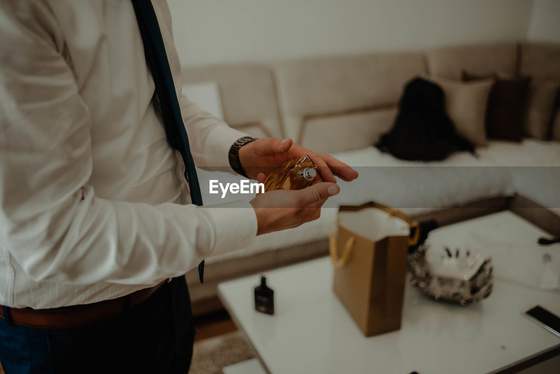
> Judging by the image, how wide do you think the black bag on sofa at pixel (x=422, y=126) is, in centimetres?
35 cm.
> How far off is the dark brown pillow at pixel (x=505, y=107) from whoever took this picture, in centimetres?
222 cm.
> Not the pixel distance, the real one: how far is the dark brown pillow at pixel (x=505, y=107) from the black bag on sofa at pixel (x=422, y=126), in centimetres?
48 cm.
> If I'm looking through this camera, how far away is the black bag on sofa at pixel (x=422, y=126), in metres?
2.03 m.
